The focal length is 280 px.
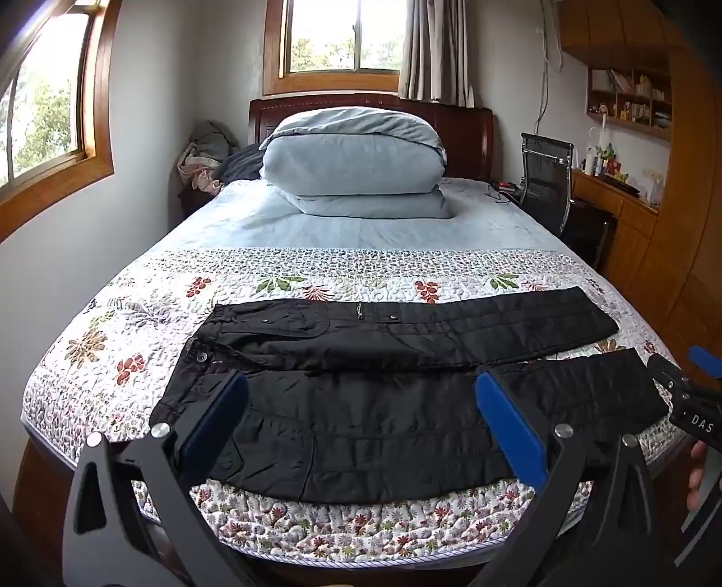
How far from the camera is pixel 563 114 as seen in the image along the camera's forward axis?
60.67 inches

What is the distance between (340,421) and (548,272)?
726mm

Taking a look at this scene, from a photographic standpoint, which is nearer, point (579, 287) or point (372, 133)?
point (579, 287)

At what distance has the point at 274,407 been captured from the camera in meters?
0.35

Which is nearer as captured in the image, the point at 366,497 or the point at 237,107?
the point at 366,497

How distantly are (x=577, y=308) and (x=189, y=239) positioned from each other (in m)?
1.21

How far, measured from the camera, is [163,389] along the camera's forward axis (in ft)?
1.09

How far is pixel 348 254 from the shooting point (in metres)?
0.78

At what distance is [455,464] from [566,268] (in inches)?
30.02

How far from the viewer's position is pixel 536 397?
367 mm

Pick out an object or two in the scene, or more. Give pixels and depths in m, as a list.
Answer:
- black pants (361, 361): 0.421 m
- folded blue duvet (352, 158): 0.882 m
- bed (136, 289): 0.551 m

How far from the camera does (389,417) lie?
347 mm

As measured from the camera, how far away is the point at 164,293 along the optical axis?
0.56m

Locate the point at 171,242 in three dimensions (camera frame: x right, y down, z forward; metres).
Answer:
(-0.696, -0.196, 0.808)

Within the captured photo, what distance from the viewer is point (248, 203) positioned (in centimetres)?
101.9

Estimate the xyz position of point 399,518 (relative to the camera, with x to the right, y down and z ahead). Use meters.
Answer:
(0.040, 0.252, 0.239)

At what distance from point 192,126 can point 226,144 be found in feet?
1.20
